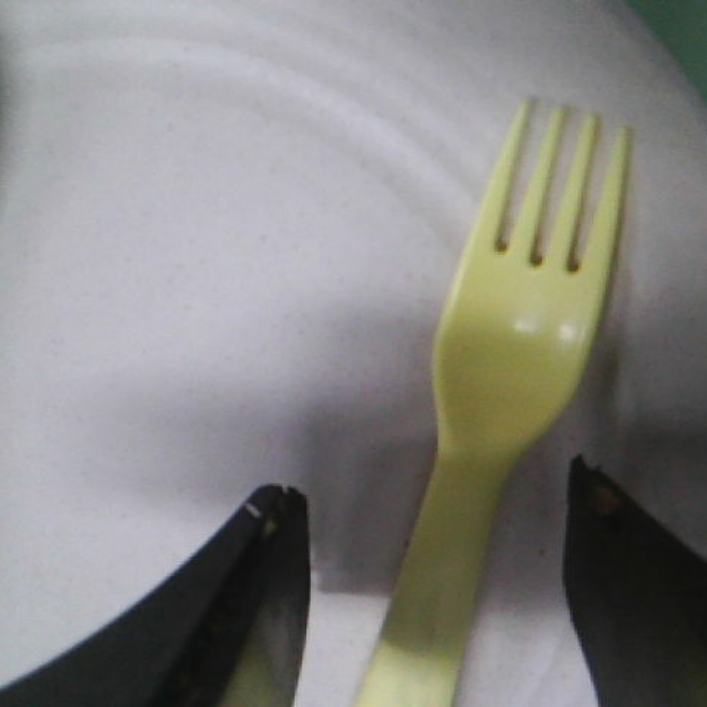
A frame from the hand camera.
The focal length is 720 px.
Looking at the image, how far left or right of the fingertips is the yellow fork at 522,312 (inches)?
0.5 inches to the right
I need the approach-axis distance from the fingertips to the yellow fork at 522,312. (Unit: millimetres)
14 millimetres
